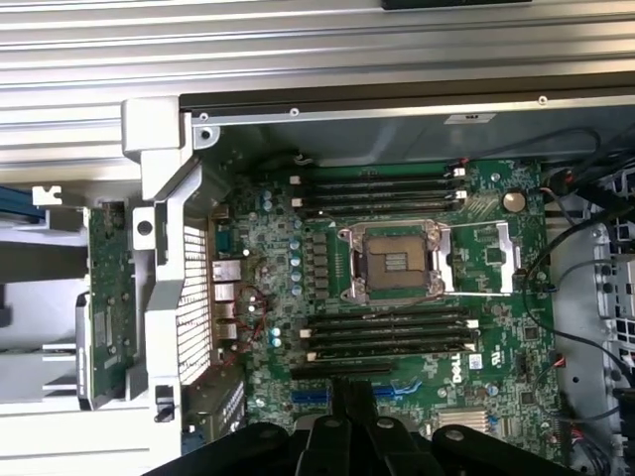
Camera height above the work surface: 37.3 cm
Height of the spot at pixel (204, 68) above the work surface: 0.0 cm
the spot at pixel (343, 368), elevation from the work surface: 1.7 cm
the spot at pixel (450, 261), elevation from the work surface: 2.7 cm
